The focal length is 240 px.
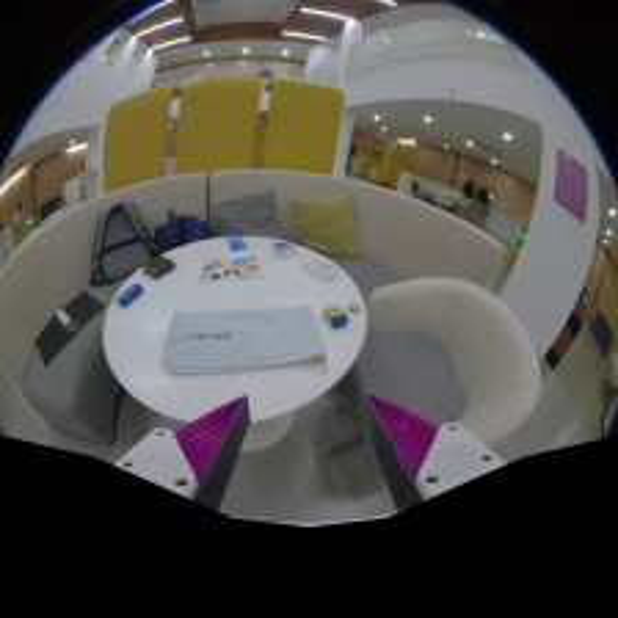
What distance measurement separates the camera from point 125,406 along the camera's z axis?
2.912 feet

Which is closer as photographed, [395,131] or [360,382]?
[360,382]

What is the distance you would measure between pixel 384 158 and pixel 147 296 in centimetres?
783.3

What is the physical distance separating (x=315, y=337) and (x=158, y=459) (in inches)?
20.07

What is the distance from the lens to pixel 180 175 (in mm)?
1231

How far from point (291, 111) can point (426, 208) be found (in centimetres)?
113.3

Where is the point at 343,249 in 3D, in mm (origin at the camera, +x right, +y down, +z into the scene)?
(218, -373, 1504)

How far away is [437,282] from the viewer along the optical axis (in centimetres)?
88.7

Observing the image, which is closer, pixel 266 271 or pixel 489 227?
pixel 266 271

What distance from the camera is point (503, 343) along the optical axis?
0.64 metres

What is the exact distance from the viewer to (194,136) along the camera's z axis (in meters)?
1.16

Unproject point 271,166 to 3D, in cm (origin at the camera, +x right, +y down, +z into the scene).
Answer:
(-27.0, -101.2, 150.5)

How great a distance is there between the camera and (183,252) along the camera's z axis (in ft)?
2.82

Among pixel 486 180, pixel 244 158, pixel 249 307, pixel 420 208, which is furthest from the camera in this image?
pixel 486 180

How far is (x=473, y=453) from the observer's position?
0.07 metres

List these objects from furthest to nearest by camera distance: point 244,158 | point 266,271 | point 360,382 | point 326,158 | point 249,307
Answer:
1. point 326,158
2. point 244,158
3. point 266,271
4. point 360,382
5. point 249,307

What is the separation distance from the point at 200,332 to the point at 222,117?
4.894 ft

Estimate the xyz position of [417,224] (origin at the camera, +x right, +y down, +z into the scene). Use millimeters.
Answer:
(641, -492, 1266)

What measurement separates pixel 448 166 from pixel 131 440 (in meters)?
9.25

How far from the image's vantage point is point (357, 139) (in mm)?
6102

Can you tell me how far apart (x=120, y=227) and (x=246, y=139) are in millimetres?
1014

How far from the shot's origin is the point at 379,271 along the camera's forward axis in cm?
143.8

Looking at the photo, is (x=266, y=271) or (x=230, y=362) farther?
(x=266, y=271)
